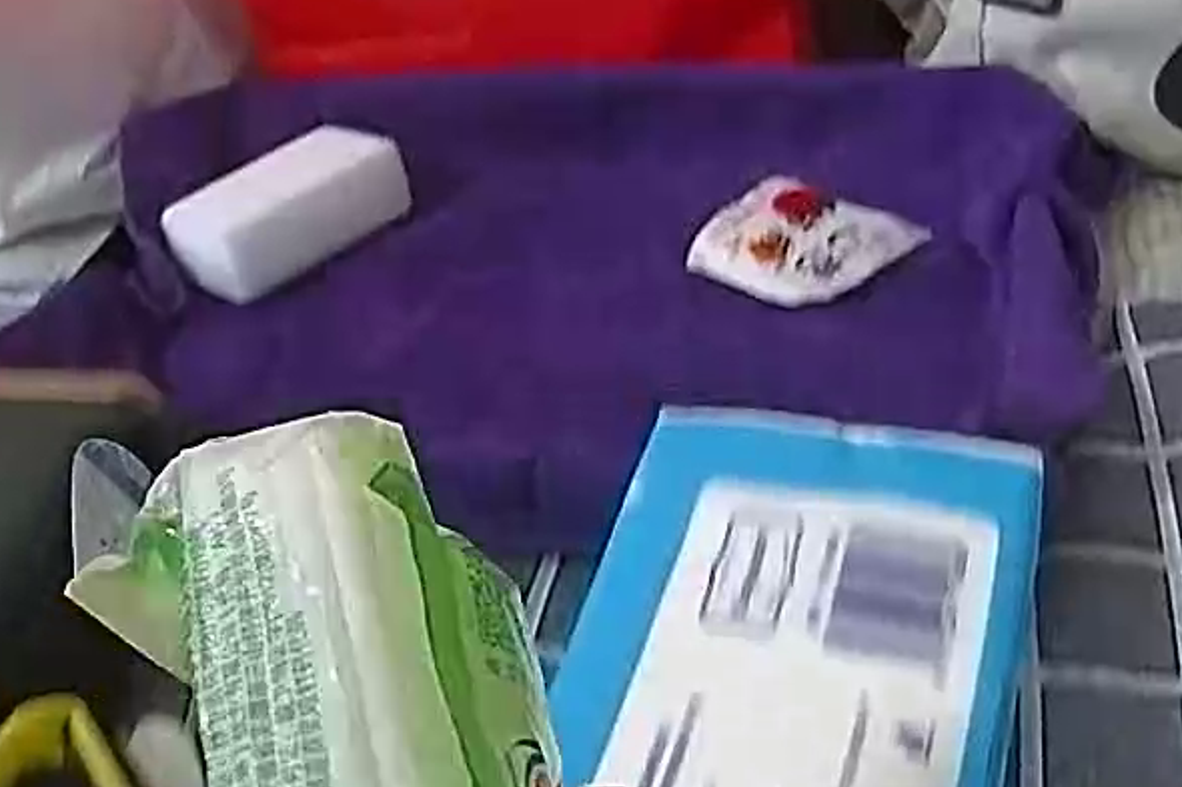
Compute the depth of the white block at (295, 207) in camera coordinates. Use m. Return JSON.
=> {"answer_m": 0.435}
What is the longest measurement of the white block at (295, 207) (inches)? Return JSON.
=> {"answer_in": 3.5}
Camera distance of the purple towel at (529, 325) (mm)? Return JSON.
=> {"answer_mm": 401}
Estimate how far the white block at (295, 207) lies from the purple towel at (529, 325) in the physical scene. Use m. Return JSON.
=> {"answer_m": 0.101}
